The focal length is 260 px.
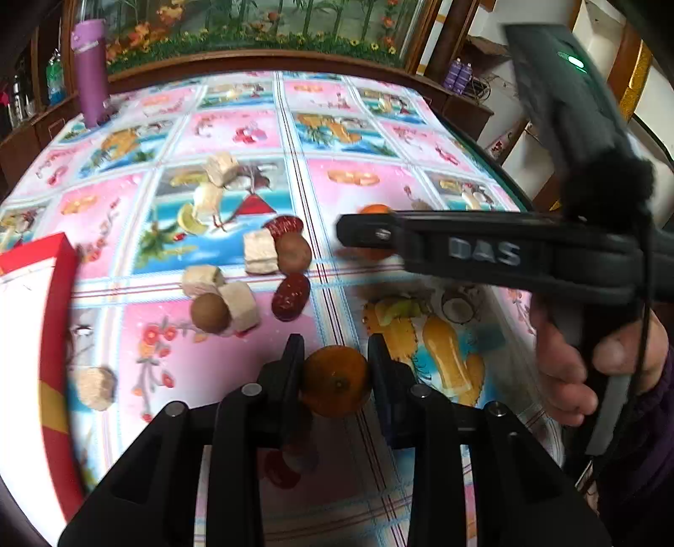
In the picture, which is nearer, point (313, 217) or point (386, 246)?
point (386, 246)

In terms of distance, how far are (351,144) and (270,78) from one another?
0.930 ft

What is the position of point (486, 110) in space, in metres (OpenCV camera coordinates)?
(0.931, -1.020, 1.136)

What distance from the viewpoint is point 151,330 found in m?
0.121

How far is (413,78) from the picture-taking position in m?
1.023

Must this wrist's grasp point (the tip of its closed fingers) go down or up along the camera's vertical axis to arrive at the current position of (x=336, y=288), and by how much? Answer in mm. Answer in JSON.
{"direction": "up", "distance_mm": 27}

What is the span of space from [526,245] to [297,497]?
0.136 metres

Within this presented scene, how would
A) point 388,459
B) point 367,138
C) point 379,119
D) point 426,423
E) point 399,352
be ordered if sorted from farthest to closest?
point 379,119, point 367,138, point 399,352, point 388,459, point 426,423

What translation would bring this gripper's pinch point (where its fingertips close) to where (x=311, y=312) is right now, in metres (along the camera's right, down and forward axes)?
(-0.013, -0.014, 0.021)

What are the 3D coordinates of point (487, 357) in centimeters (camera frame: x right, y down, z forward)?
(11.0, 5.8, 15.7)

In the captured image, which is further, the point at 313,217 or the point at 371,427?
the point at 313,217

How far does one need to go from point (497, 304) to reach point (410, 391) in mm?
164

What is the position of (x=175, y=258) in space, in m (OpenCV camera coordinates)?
(-0.106, -0.013, 0.151)

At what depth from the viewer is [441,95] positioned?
1.060 metres

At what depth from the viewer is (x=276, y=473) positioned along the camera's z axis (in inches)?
3.75

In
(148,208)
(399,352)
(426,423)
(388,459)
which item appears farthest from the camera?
(148,208)

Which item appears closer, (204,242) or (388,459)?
(388,459)

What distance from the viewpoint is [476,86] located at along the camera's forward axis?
1049 mm

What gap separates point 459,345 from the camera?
0.522 feet

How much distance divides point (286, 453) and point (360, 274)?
12.1 cm

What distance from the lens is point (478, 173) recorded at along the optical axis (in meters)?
0.341

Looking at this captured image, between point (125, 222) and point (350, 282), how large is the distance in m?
0.187

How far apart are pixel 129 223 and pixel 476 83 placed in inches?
67.95

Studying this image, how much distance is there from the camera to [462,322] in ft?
0.560

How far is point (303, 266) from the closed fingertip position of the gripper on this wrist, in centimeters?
5.0

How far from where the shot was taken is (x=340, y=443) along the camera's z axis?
11.1cm

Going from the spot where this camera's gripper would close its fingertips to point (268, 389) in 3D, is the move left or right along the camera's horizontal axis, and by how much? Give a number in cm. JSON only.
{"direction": "left", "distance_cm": 2.2}
